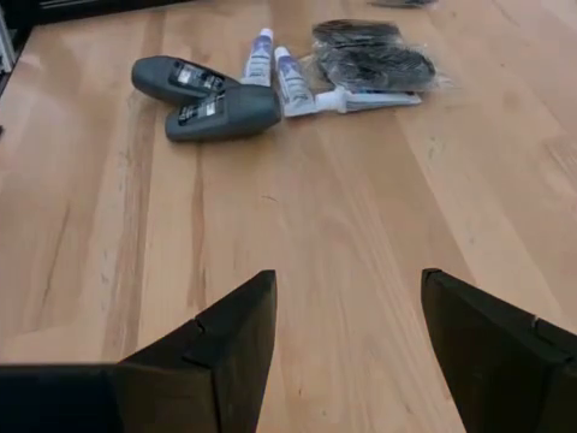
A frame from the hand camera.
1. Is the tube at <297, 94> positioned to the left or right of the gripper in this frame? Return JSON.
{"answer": "left"}
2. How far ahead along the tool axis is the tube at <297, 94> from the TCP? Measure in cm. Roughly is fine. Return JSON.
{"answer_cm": 31}
